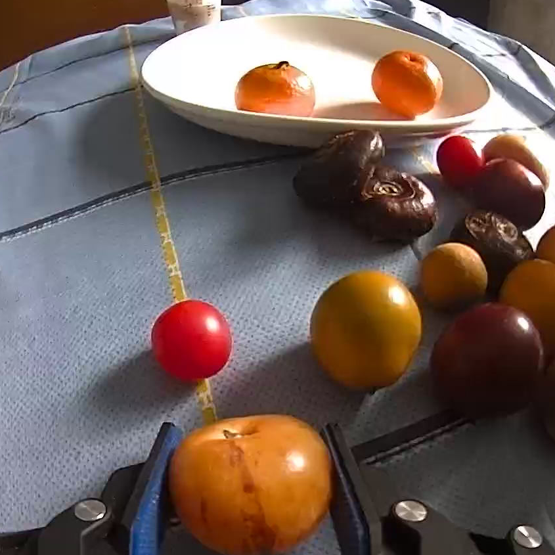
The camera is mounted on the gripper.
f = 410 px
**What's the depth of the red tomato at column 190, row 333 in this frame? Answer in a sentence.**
It's about 128 mm away.

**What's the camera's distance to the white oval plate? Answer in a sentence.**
It's about 268 mm away.

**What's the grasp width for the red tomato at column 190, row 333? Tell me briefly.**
About 27 mm across.

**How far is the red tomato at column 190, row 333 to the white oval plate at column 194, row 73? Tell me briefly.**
Somewhere around 250 mm.

